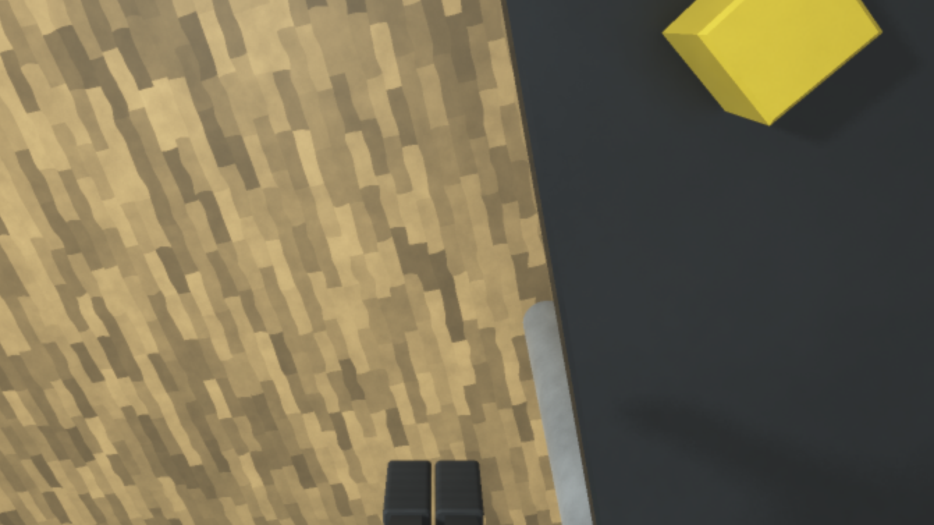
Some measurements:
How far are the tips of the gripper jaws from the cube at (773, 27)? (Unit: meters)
The cube at (773, 27) lies roughly 0.133 meters from the fingertips.
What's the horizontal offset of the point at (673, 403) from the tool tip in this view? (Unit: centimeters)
The left/right gap between the gripper fingers and the point at (673, 403) measures 8.9 centimeters right.
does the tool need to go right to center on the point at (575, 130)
Yes.
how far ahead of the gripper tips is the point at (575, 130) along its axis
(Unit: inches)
Along where the gripper points, the separation between its tips and the point at (575, 130) is 3.0 inches.
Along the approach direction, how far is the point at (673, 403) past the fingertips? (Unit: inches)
Measured along the approach axis, the fingertips are short of the point at (673, 403) by 2.8 inches.
